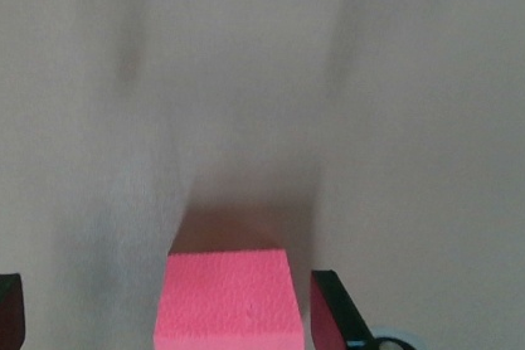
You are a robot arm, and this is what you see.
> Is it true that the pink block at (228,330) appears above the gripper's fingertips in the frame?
no
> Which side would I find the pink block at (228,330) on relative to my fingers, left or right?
right
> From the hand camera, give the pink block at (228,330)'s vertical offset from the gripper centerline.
down 3.0 centimetres
